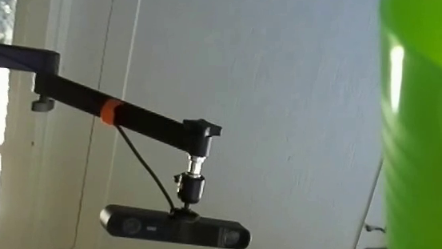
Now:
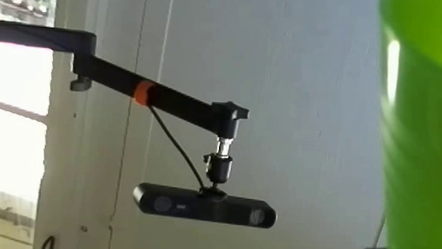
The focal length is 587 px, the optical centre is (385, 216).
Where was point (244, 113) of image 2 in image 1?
[216, 130]
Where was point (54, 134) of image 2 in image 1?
[10, 164]
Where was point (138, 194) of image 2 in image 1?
[105, 217]
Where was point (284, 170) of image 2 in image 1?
[252, 196]
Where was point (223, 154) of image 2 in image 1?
[195, 173]
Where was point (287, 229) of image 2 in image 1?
out of view
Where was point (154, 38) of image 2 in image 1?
[117, 63]
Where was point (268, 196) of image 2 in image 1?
[240, 218]
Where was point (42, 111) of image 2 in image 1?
out of view
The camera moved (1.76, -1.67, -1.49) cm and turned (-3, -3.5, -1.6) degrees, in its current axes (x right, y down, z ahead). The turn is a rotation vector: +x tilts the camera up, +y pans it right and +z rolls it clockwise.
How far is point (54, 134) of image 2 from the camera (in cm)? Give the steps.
Match in image 1: (10, 164)
Lens distortion: small
Without the rotation = (10, 164) rotated by (3, 3.5, 1.6) degrees = (58, 126)
Disparity in y = 126 - 134 = -8 px, too small to triangulate
Estimated depth: about 141.8 cm
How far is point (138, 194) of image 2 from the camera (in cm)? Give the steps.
Match in image 1: (105, 217)
Lens distortion: small
Without the rotation = (105, 217) rotated by (3, 3.5, 1.6) degrees = (148, 179)
Disparity in y = 179 - 194 = -15 px
Pixels from centre = 179 - 216 = -37 px
Depth = (focal length * move down - pixels from centre * move ahead) / disparity = (587 * (-1.67) - (-37) * (-1.49)) / (-15) = (-980.29 - 55.13) / (-15) = -1035.42 / (-15) = 69.0 cm
